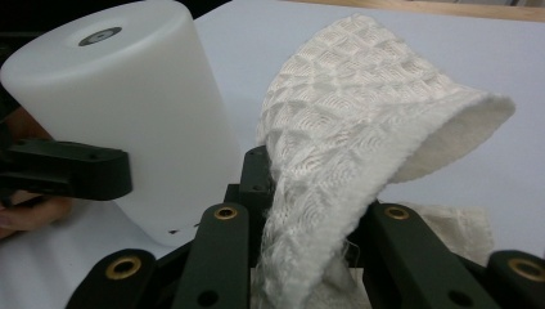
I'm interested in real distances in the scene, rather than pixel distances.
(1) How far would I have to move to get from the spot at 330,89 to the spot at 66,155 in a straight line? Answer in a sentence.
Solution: A straight line from the spot at 330,89 to the spot at 66,155 would be 0.106 m long.
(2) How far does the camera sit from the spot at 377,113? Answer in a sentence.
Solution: Measured from the camera, the spot at 377,113 is 0.079 m away.
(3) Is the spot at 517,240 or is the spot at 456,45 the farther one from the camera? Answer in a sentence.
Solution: Between the spot at 517,240 and the spot at 456,45, the greater distance from the camera belongs to the spot at 456,45.
